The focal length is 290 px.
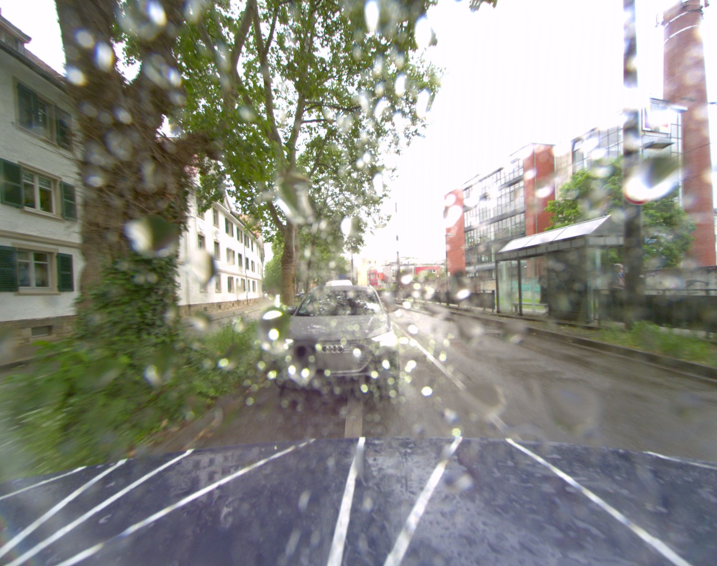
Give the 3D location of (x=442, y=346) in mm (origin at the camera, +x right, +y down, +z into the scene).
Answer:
(2320, 1755, 7790)

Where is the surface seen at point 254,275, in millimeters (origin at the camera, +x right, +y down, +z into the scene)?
(-15419, -1042, 42786)

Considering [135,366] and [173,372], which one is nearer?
[135,366]

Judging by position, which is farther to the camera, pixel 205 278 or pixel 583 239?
pixel 205 278

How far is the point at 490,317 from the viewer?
12276 millimetres

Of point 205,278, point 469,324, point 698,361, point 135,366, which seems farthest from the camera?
point 205,278

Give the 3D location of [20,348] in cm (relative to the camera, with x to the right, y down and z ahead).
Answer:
(-1165, 227, 995)

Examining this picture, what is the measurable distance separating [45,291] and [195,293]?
1024 centimetres

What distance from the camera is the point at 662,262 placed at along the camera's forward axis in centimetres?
2265

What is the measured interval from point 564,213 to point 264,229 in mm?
27380

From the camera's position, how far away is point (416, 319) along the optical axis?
14.5m

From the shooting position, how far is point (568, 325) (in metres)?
8.72

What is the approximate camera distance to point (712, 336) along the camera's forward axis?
552 cm

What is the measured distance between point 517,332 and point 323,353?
8.20 m

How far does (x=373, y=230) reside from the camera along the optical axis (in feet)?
64.5

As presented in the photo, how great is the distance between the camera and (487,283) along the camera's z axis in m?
29.1

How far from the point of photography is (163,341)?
3793mm

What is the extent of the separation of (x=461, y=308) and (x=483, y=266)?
97.8 ft

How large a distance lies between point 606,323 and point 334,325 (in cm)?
780

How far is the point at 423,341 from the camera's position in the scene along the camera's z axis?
8642 mm

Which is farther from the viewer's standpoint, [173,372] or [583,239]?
[583,239]

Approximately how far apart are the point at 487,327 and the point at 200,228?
2189 cm

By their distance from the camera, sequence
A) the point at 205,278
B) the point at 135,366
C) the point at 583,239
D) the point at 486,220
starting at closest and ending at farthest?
the point at 135,366, the point at 583,239, the point at 205,278, the point at 486,220
